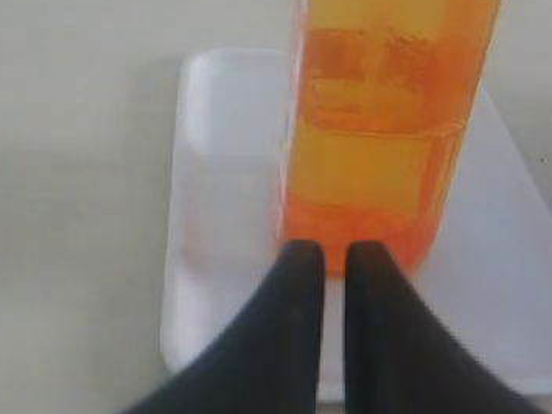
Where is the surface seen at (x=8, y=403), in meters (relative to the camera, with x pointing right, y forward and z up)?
(-0.101, 0.316, -0.074)

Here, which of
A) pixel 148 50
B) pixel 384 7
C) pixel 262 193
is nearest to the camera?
pixel 384 7

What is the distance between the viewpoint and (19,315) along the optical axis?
1.144 feet

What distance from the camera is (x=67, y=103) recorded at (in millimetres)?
468

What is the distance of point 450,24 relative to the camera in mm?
289

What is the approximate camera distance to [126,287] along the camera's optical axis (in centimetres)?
36.3

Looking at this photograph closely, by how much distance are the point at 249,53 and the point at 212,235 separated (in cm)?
17.4

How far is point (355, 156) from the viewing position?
0.325m

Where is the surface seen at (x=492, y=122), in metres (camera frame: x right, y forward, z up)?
(0.139, 0.482, 0.054)

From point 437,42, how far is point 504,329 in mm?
142

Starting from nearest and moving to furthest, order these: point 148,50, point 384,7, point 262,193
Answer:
point 384,7 < point 262,193 < point 148,50

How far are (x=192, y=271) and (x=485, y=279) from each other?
14.3 cm

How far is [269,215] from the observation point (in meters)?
0.403

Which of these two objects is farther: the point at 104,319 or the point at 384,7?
the point at 104,319

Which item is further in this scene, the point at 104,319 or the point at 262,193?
the point at 262,193

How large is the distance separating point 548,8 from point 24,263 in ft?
1.529

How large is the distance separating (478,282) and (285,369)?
31.4 centimetres

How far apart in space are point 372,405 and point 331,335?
0.040 meters

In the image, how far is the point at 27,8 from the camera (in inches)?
21.67

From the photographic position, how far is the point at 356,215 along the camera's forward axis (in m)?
0.351

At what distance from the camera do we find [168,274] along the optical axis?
368 millimetres

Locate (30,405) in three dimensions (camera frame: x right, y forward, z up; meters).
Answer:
(-0.093, 0.316, -0.074)

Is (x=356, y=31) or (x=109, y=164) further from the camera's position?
(x=109, y=164)
